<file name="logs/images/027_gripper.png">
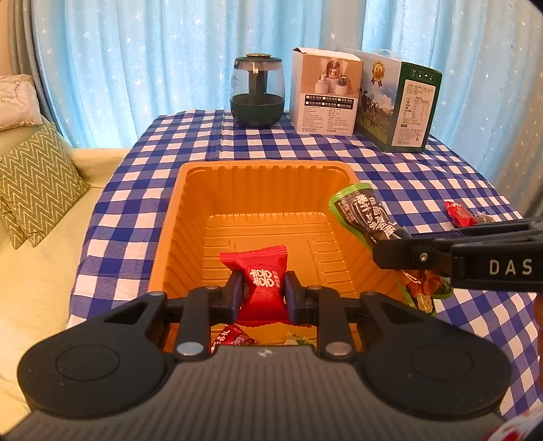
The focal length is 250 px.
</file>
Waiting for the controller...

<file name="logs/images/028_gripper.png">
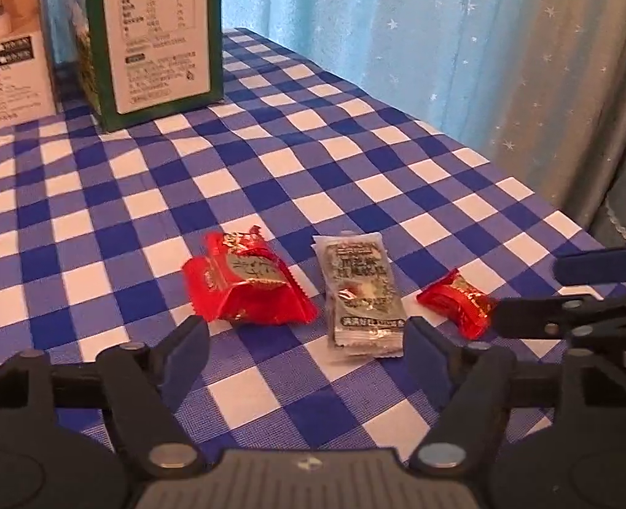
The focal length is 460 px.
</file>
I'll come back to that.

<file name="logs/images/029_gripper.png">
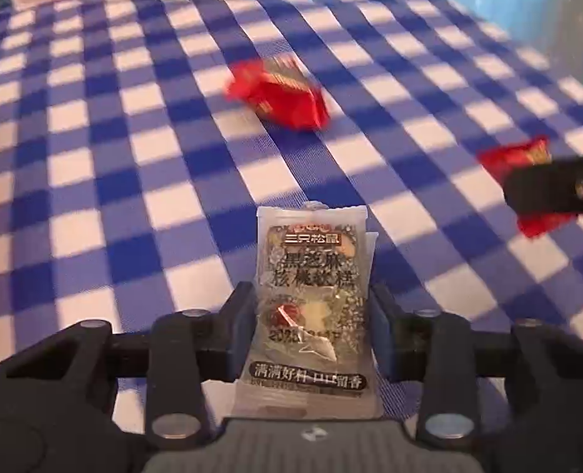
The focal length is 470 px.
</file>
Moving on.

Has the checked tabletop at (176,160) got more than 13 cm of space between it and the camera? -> Yes
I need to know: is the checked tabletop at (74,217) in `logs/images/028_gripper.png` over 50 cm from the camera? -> No
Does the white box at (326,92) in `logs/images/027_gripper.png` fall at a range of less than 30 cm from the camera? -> No
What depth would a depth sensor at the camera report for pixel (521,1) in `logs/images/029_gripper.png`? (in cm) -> 84.9
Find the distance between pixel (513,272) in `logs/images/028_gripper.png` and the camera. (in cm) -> 29.4
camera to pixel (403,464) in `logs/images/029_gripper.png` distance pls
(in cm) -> 5.6
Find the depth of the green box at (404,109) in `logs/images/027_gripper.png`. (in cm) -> 42.8
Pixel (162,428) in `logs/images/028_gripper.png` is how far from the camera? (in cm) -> 6.9
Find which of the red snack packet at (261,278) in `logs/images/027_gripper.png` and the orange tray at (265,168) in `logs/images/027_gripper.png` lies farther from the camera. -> orange tray
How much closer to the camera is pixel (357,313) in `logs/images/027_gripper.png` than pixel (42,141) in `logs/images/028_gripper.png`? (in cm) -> 27.2
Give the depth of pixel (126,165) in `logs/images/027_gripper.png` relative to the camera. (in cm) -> 41.9
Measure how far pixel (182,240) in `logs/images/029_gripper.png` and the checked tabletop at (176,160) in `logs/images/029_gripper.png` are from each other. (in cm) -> 6.2
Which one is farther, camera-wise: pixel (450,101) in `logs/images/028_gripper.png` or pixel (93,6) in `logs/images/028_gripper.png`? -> pixel (450,101) in `logs/images/028_gripper.png`
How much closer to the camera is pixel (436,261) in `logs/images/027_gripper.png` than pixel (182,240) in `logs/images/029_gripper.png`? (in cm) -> 12.8
